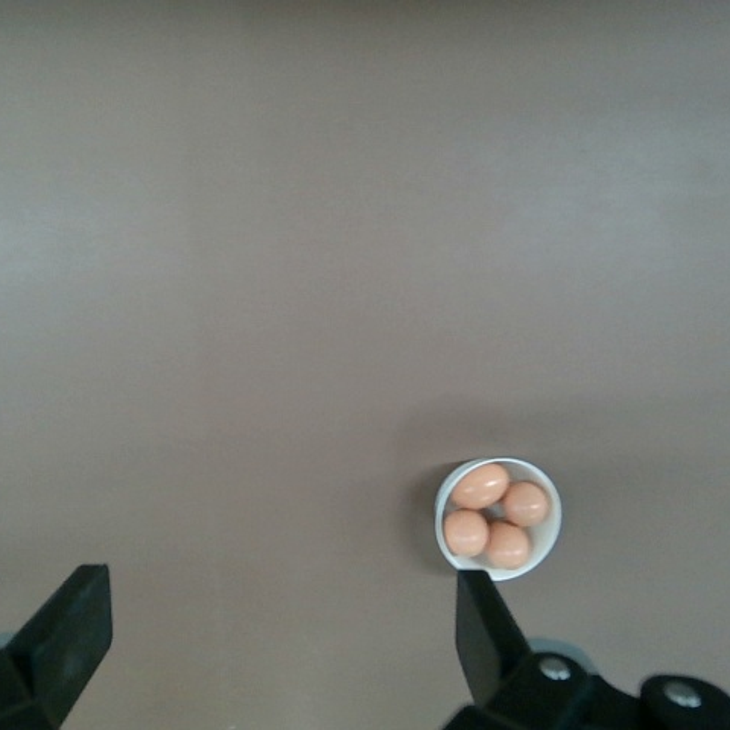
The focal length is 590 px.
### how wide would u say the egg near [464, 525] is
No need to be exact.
41 mm

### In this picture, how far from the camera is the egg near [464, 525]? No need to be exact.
538 mm

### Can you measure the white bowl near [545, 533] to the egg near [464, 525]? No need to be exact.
85 mm

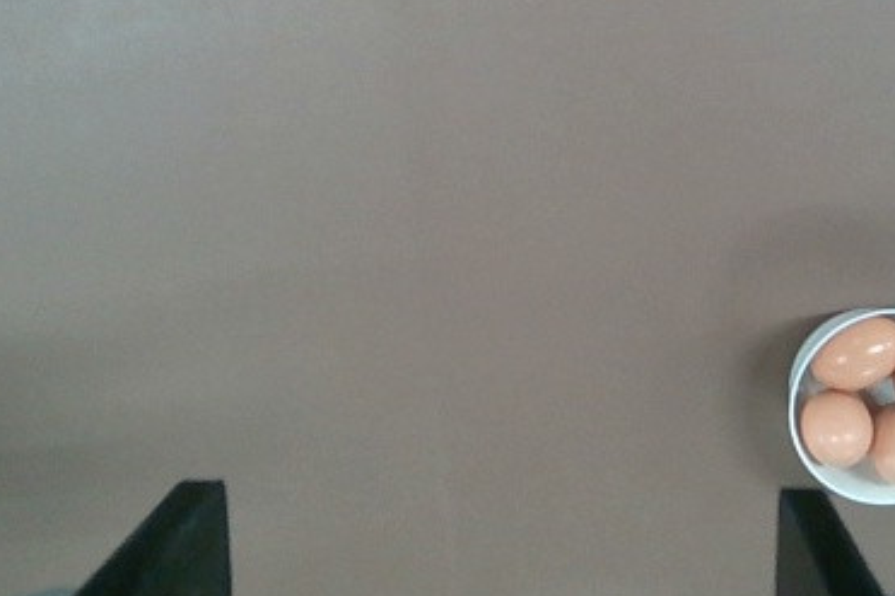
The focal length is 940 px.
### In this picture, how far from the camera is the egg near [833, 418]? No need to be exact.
532 mm

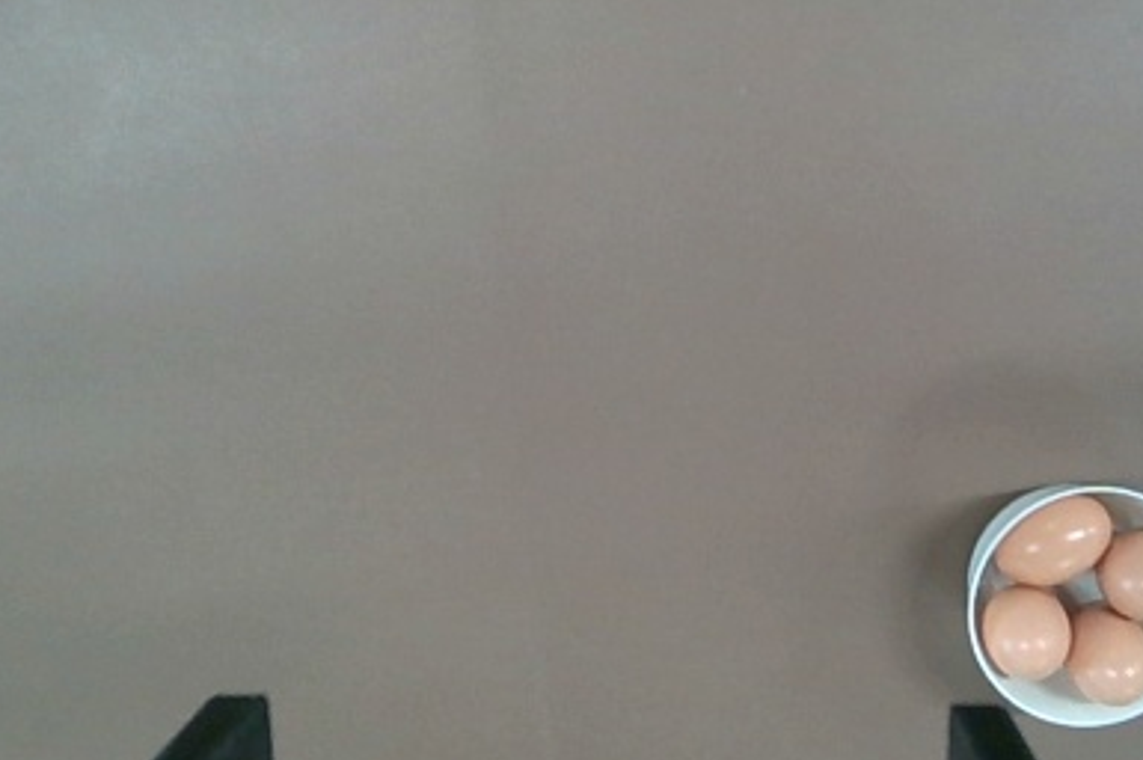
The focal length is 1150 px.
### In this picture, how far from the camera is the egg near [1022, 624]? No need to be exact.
532 mm

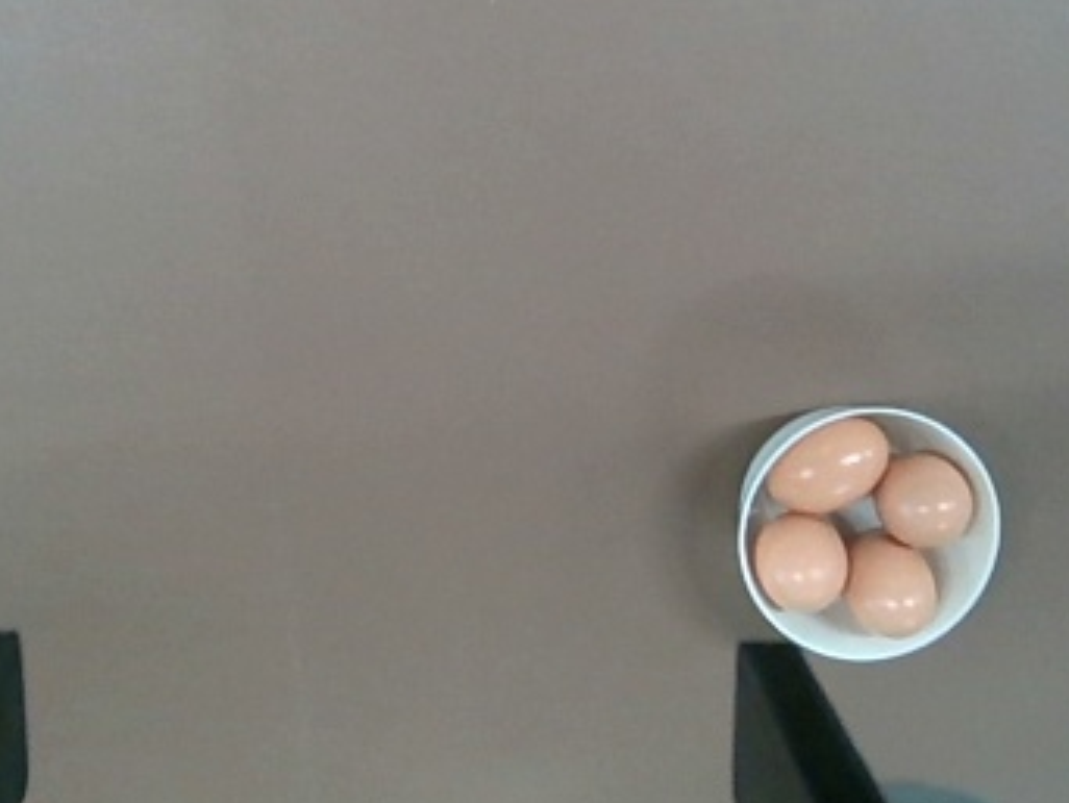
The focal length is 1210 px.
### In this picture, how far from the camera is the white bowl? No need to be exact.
550 mm

